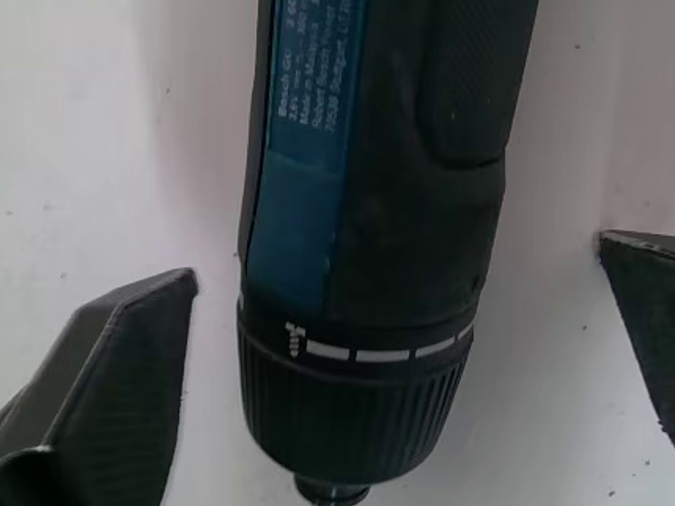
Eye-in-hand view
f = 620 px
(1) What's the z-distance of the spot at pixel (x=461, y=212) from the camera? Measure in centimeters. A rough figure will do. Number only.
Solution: 9
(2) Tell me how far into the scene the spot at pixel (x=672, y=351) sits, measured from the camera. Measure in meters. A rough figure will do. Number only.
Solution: 0.08
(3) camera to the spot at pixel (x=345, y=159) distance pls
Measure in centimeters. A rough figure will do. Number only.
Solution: 8
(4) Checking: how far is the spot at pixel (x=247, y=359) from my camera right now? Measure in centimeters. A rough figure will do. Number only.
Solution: 10
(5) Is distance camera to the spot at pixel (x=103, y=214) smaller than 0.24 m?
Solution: yep
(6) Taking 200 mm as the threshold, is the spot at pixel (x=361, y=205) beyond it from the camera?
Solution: nope
